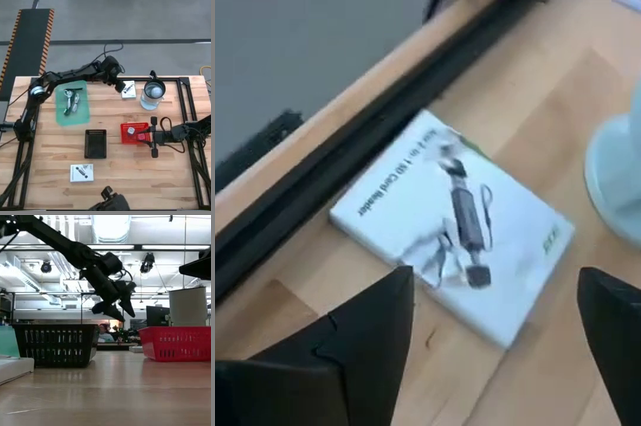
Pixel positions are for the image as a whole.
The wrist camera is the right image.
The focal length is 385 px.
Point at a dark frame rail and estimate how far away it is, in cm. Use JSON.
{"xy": [259, 225], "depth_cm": 18.0}
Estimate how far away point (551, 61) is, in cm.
28.1
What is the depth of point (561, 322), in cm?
22.3
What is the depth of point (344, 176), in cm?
20.1
